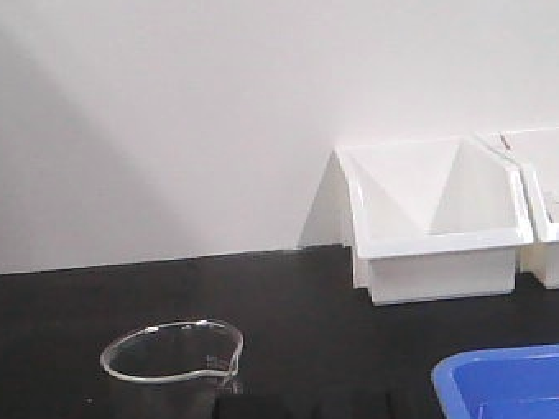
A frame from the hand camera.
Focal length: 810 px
[request] Determine whether the surface at (408, 143) or the surface at (12, 413) is closer to the camera.
A. the surface at (408, 143)
B. the surface at (12, 413)
[reply] B
[request] What is the depth value of the surface at (194, 235)?
A. 930 mm
B. 318 mm
C. 186 mm
D. 544 mm
[reply] A
[request] Now find how far the surface at (300, 206) is from the surface at (194, 235).
A. 189 mm
B. 434 mm
C. 287 mm
D. 125 mm
[reply] D
[request] how far past the surface at (288, 373) is the surface at (32, 130), depth-wise
A. 282 mm
B. 155 mm
[reply] A
[request] Is the surface at (45, 45) more distant from the camera than 1300 mm?
A. No
B. Yes
[reply] A
[request] Please compute the straight-line distance between the surface at (32, 130) and the surface at (12, 413).
A. 765 mm
B. 389 mm
C. 198 mm
[reply] B
